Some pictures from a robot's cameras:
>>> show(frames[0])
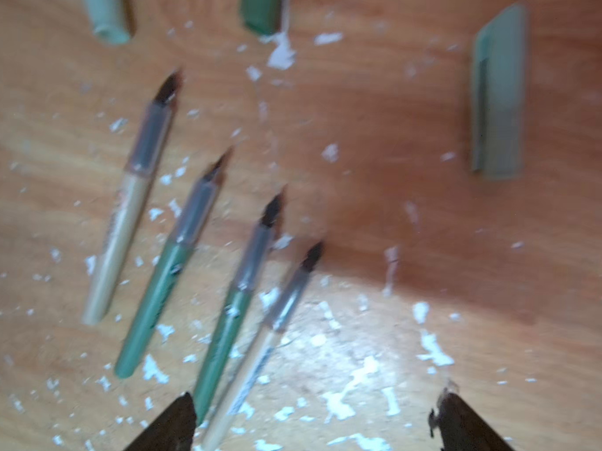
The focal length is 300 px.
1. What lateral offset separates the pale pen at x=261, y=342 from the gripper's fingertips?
Left: 0.027 m
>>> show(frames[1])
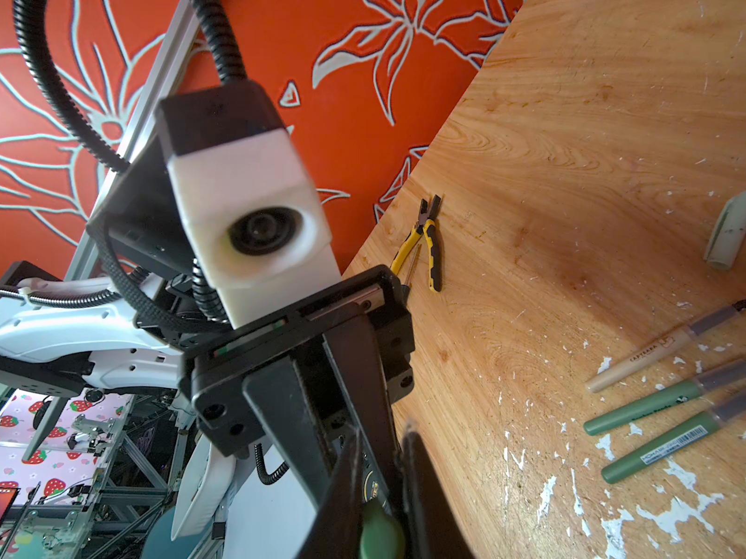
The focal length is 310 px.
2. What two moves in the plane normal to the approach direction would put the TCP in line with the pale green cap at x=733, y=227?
Right: 0.261 m, up: 0.010 m
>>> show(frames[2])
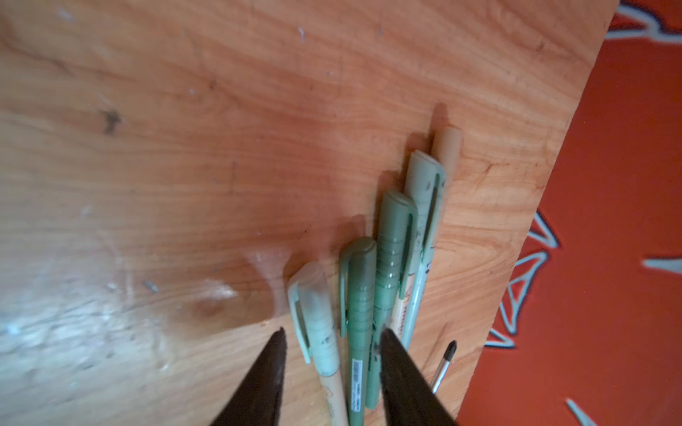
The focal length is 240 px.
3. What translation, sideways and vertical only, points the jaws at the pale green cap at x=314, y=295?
Left: 0.007 m, up: 0.014 m
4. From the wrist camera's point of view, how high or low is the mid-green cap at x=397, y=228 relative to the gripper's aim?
Up: 0.030 m
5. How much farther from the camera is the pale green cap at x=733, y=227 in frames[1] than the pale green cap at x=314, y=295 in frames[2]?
0.134 m
